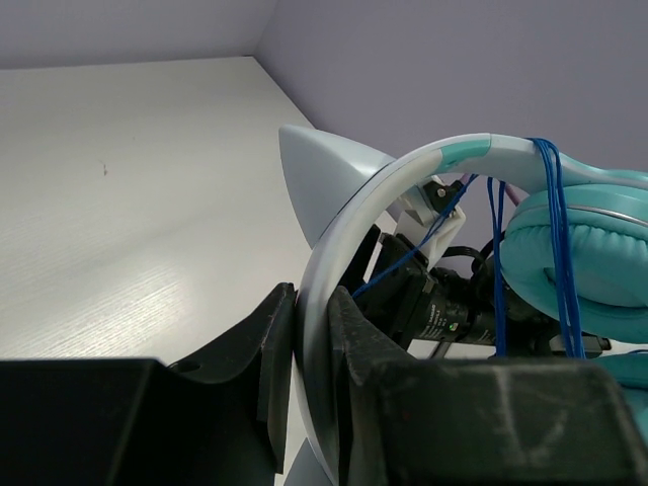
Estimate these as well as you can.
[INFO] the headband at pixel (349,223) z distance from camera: 13.7 centimetres
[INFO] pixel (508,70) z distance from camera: 62.6 centimetres
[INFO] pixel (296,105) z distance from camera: 87.1 centimetres
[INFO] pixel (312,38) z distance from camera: 78.9 centimetres
